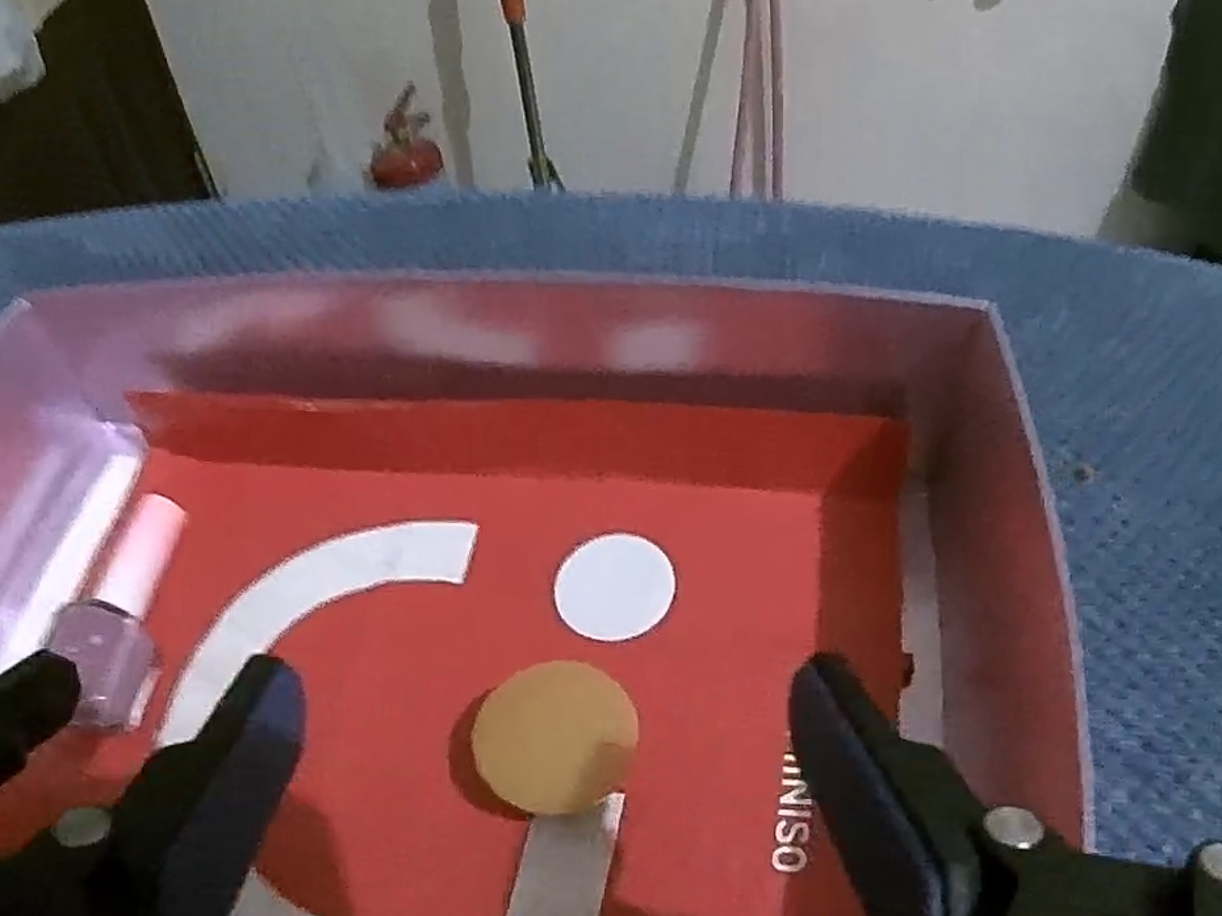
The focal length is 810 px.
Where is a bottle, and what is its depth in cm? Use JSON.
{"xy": [108, 660], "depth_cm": 20.3}
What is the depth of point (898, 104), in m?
1.18
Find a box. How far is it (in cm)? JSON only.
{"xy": [1026, 543], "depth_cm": 14.1}
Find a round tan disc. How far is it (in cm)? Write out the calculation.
Pixel: (555, 737)
Edge pixels: (469, 739), (639, 739)
Size in the image = 639 - 469 = 170 px
Physical size ≈ 3.9 cm
Distance = focal length · physical size / size in the image = 810 · 3.9 / 170 = 18.6 cm
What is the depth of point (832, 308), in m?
0.19
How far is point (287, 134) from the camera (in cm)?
140.2
